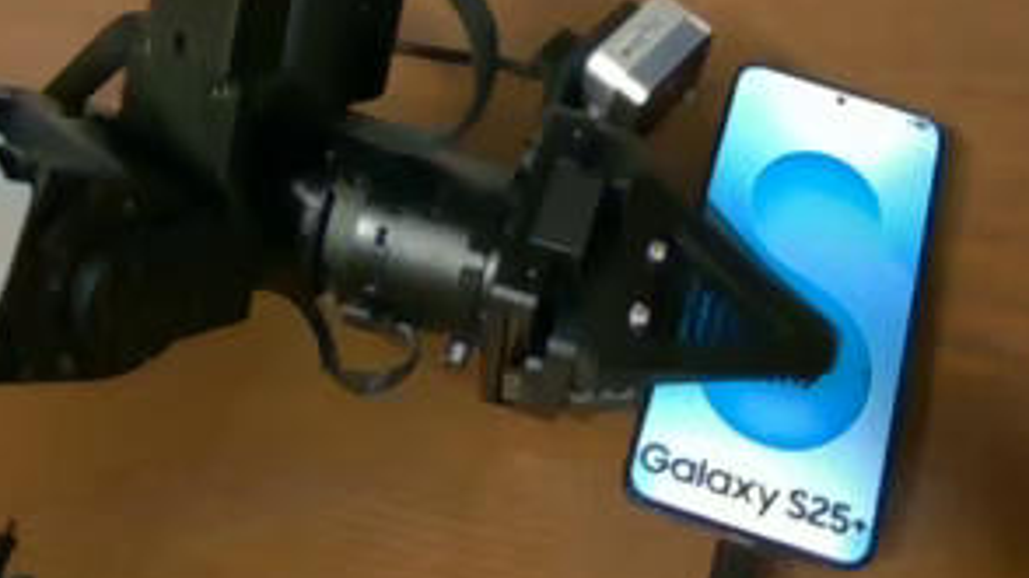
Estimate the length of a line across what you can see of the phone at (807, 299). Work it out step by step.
Actual span ≈ 14.6 cm
Edges: (742, 534), (864, 99)
Span in pixels = √((864 − 742)² + (534 − 99)²) = 452 px
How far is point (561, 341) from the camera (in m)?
0.321
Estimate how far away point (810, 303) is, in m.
0.344
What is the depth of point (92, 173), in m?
0.268
